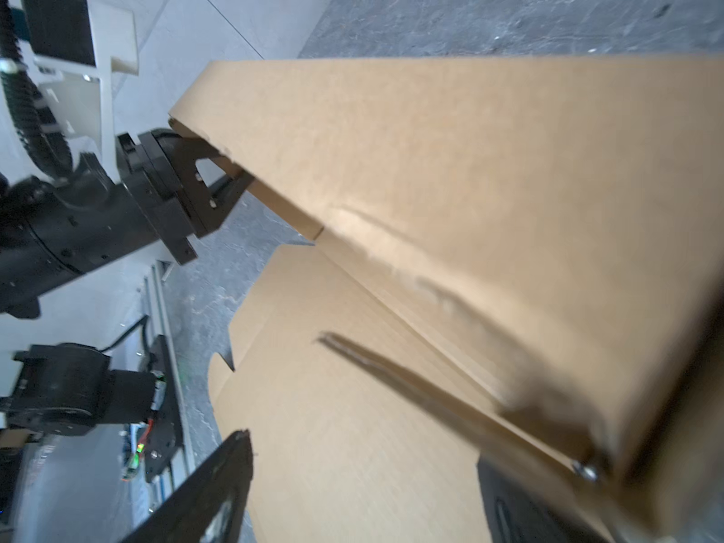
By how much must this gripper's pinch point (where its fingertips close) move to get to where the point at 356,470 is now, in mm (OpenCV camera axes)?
(-6, 83, 123)

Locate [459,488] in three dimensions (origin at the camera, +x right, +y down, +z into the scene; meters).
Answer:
(0.057, 0.119, 0.177)

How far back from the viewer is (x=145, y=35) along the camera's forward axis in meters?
0.495

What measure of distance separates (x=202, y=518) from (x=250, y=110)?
146 mm

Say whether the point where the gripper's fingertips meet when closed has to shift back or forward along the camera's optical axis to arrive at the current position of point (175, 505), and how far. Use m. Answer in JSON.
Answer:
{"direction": "back", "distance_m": 0.029}

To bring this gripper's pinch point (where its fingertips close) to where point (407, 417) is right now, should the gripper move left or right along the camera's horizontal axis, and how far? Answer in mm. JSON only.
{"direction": "right", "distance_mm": 29}

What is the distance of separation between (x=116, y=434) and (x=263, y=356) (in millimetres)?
358

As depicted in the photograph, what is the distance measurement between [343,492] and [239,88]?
25.2 cm

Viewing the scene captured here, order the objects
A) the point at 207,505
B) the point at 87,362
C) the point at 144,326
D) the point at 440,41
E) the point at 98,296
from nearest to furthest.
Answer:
1. the point at 207,505
2. the point at 440,41
3. the point at 87,362
4. the point at 144,326
5. the point at 98,296

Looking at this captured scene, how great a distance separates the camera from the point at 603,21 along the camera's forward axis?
217 millimetres

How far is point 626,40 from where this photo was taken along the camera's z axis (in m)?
0.203

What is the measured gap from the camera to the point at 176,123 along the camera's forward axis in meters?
0.221

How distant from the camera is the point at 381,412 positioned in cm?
22.2

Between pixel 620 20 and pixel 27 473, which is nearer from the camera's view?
pixel 620 20

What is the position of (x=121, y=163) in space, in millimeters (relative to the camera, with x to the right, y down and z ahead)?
(-154, -65, 199)

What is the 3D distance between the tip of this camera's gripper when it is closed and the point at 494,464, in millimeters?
36

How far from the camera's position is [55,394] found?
33.6 centimetres

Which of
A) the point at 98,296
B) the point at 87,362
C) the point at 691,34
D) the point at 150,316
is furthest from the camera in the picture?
the point at 98,296

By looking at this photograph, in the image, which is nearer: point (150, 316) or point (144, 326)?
point (144, 326)

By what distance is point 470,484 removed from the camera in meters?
0.174

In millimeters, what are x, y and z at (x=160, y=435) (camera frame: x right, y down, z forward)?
(-254, 192, 389)

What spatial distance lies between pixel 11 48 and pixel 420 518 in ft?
1.053

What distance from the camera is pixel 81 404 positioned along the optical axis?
348 millimetres

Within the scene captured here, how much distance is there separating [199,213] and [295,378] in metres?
0.156

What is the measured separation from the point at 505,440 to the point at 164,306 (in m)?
0.604

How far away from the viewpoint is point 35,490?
64.1 centimetres
